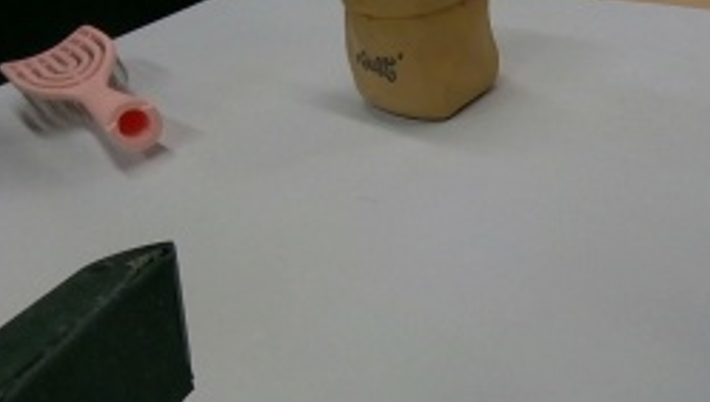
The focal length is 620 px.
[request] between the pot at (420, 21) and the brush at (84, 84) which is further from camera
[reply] Of the pot at (420, 21) and the brush at (84, 84), the one sitting further away is the brush.
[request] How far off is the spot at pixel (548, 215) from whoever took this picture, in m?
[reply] In this image, the depth of the spot at pixel (548, 215) is roughly 0.24 m.
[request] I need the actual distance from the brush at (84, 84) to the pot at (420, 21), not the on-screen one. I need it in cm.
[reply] The distance from the brush at (84, 84) to the pot at (420, 21) is 23 cm.
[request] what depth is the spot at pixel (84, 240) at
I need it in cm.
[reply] The camera sees the spot at pixel (84, 240) at a depth of 32 cm.
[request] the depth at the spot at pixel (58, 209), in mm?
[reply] The camera sees the spot at pixel (58, 209) at a depth of 359 mm.
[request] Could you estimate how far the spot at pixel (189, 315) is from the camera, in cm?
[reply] The estimated depth of the spot at pixel (189, 315) from the camera is 25 cm.
